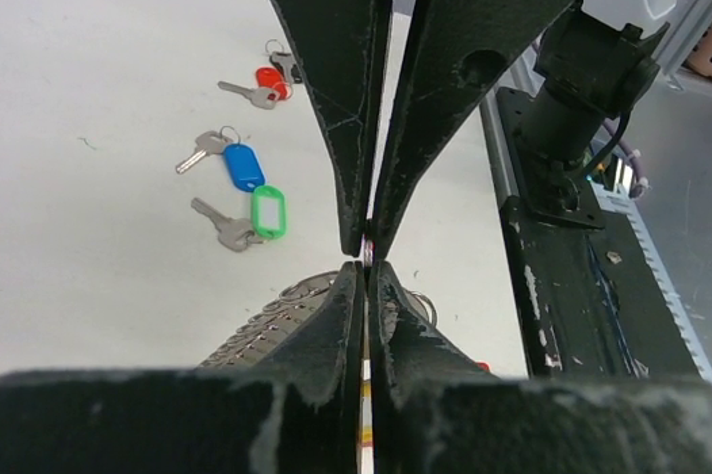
From the camera's view, the hand is located, with respect to the green tag @ column 268, row 201, on the right.
To align with the gripper, the blue tag @ column 241, row 161 must be shifted in the image frame to the right.
